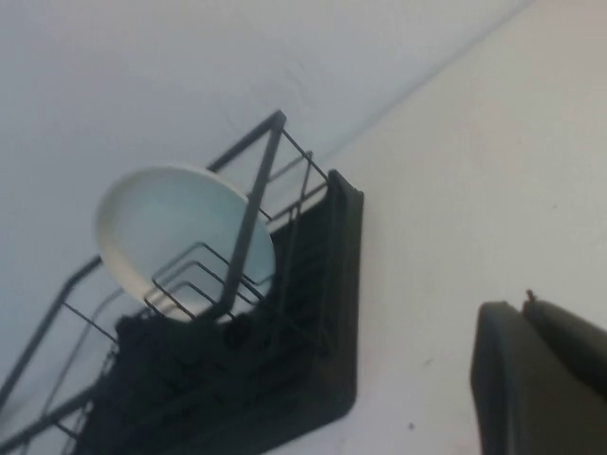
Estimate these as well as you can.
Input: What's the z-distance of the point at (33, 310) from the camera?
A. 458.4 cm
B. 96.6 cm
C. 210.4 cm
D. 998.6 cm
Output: B
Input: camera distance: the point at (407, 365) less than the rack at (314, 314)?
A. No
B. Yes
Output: B
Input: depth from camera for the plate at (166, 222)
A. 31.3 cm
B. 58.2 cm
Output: B
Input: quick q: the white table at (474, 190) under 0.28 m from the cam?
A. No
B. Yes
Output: A
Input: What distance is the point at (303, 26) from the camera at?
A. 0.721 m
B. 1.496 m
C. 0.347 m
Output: A
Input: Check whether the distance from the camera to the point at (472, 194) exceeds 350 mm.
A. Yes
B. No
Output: A
